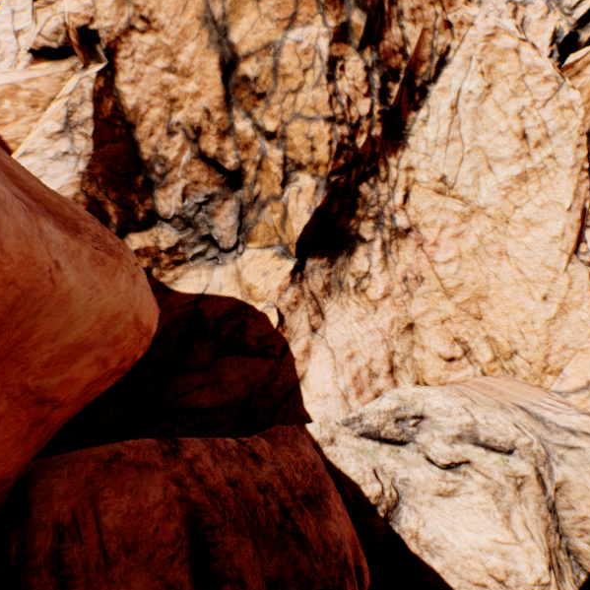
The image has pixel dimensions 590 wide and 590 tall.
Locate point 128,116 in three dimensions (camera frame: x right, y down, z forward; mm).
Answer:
(-7686, -8212, 14441)

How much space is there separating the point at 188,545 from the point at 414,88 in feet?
60.8

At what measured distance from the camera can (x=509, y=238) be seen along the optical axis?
14.9 metres

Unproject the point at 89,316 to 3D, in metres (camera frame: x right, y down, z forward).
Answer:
(-3.12, 0.33, 4.71)

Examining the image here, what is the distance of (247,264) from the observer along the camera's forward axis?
1448cm

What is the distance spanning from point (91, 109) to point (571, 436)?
20.9 m

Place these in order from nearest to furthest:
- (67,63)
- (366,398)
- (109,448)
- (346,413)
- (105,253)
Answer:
(105,253)
(109,448)
(346,413)
(366,398)
(67,63)

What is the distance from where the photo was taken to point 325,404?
36.3 ft

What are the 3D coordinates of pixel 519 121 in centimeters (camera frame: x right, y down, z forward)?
(1084, -837, 1555)

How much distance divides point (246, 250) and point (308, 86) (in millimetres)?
7284

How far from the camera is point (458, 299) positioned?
14.1m

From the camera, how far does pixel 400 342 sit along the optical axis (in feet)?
44.4

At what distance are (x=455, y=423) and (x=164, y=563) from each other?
27.2ft

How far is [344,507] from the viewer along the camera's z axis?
777 cm

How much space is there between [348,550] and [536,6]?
2703 centimetres

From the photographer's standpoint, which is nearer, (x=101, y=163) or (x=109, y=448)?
(x=109, y=448)

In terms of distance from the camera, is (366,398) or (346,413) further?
(366,398)

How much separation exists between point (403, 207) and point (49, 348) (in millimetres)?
14215

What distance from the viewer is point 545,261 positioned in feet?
47.3

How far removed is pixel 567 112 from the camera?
15679 mm

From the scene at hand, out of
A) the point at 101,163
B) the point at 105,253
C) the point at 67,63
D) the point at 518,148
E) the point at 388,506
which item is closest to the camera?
the point at 105,253

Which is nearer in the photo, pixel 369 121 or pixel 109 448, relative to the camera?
pixel 109 448

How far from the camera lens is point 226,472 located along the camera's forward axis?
6.55 meters
